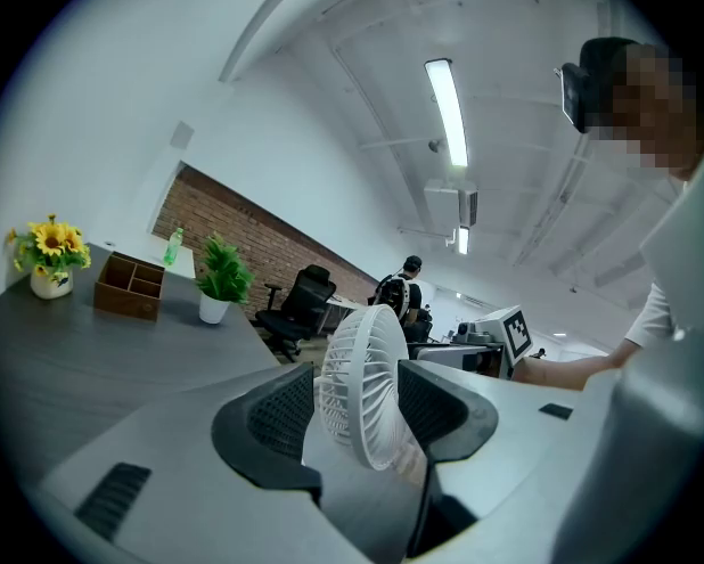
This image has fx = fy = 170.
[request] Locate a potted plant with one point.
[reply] <222, 279>
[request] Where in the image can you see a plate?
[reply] I can't spot any plate.
